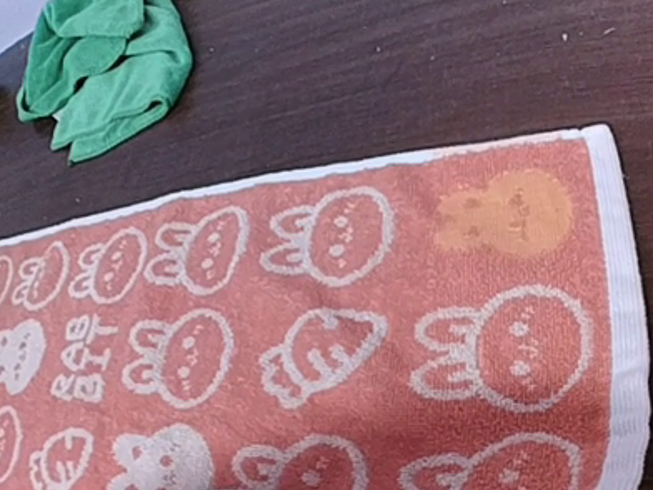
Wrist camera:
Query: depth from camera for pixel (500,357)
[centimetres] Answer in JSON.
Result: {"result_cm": 19.3}
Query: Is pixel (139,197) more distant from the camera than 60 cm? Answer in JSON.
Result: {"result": false}
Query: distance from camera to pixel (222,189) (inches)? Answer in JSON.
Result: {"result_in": 12.2}
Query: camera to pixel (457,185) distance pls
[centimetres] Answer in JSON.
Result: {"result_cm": 23.9}
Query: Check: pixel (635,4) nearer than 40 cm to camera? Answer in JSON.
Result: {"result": true}
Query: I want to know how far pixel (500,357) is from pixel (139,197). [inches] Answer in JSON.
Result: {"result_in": 9.9}
